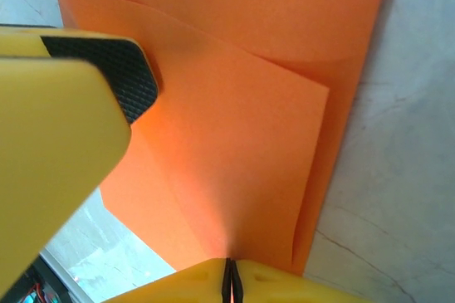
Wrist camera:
How should the jaws travel relative to themselves to get to the thin bright orange paper sheet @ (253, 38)?
right: 0.3 cm / up: 6.5 cm / back: 0.9 cm
